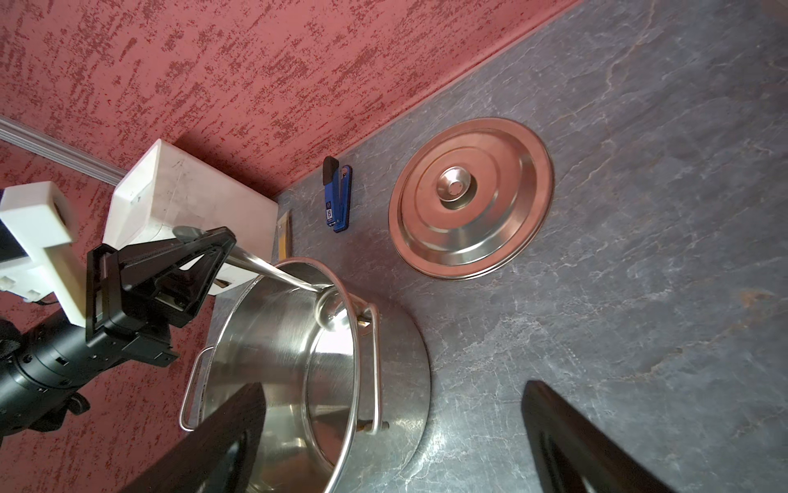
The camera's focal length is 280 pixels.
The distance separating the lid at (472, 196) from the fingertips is 0.356 meters.
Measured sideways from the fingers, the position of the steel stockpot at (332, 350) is 0.100 meters to the left.
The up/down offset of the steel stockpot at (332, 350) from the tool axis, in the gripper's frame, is 0.280 meters down.
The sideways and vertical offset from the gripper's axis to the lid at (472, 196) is 0.120 meters to the right and 0.039 meters down.
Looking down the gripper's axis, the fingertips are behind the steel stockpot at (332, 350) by 0.283 meters.
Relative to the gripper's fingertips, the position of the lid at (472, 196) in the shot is higher.
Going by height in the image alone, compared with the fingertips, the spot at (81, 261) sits higher.
